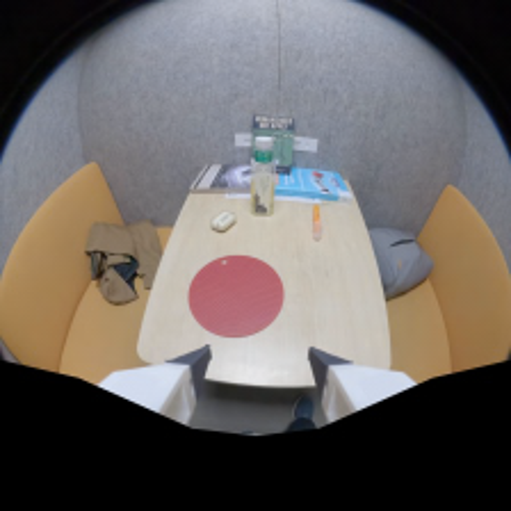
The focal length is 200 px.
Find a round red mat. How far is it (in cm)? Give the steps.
Position in the image: (236, 295)
Edge pixels: (188, 296), (281, 296)
Size in pixels = 281 - 188 = 93 px
True size ~ 17.1 cm
Depth = focal length * true size / size in pixels = 200 * 17.1 / 93 = 36.8 cm
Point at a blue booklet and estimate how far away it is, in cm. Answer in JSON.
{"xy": [313, 183], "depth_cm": 60.2}
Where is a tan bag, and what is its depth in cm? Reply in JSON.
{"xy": [115, 265], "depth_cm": 66.1}
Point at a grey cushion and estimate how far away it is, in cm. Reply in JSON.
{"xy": [400, 258], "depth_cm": 58.2}
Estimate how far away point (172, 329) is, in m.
0.305
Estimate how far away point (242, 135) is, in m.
0.614
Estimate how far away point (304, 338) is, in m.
0.299
